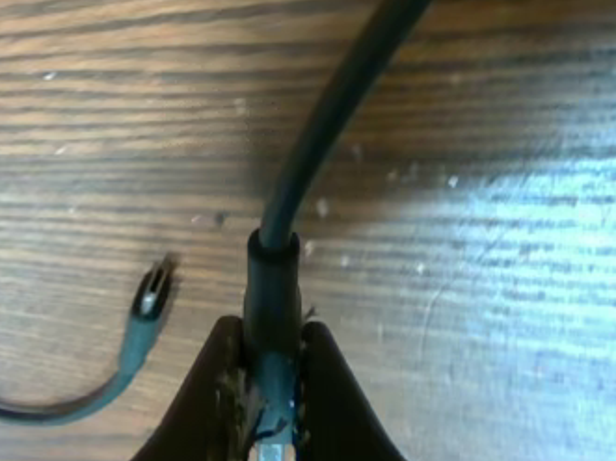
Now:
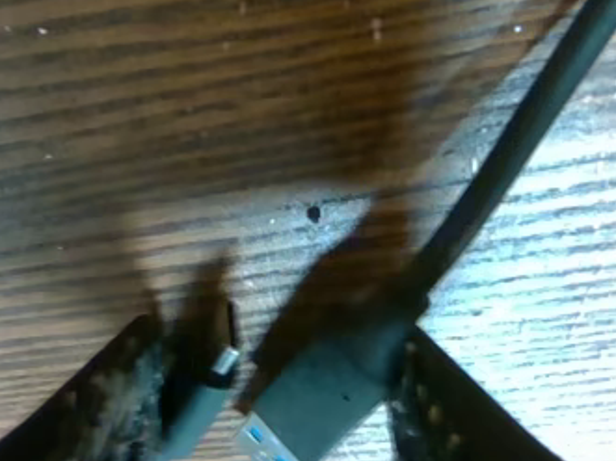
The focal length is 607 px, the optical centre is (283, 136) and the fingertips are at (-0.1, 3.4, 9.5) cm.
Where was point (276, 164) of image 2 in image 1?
[193, 181]
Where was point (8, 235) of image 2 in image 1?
[43, 195]
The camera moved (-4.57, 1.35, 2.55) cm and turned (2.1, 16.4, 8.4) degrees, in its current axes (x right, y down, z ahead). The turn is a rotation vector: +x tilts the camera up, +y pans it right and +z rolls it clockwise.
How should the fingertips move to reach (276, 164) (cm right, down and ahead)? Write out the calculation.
Match in image 1: (193, 181)
Lens distortion: small
Without the rotation = (193, 181) rotated by (-2.1, -16.4, -8.4) degrees = (12, 236)
Disparity in x = 12 - 276 = -264 px
Pixels from centre = 12 - 283 = -271 px
Depth = (focal length * move right - pixels from centre * move ahead) / disparity = (607 * (-4.57) - (-271) * 2.55) / (-264) = (-2773.99 - (-691.05)) / (-264) = -2082.94 / (-264) = 7.9 cm
Right of the camera = (x - centre x) * depth / focal length = (276 - 283) * 7.9 / 607 = -0.1 cm
Down from the camera = (y - centre y) * depth / focal length = (164 - 136) * 7.9 / 607 = 0.4 cm
Offset = (right, down, depth) - fingertips = (-0.1, 0.4, 7.9) - (-0.1, 3.4, 9.5) = (0.0, -3.0, -1.6) cm
Between the fingers? no
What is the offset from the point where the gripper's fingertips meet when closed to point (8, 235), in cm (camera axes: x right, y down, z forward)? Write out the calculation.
Match in image 1: (43, 195)
Lens distortion: small
Without the rotation = (43, 195) rotated by (-2.1, -16.4, -8.4) degrees = (-176, 285)
Disparity in x = -176 - 8 = -184 px
Pixels from centre = -176 - 283 = -459 px
Depth = (focal length * move right - pixels from centre * move ahead) / disparity = (607 * (-4.57) - (-459) * 2.55) / (-184) = (-2773.99 - (-1170.45)) / (-184) = -1603.54 / (-184) = 8.7 cm
Right of the camera = (x - centre x) * depth / focal length = (8 - 283) * 8.7 / 607 = -3.9 cm
Down from the camera = (y - centre y) * depth / focal length = (235 - 136) * 8.7 / 607 = 1.4 cm
Offset = (right, down, depth) - fingertips = (-3.9, 1.4, 8.7) - (-0.1, 3.4, 9.5) = (-3.8, -2.0, -0.8) cm
Between the fingers? no
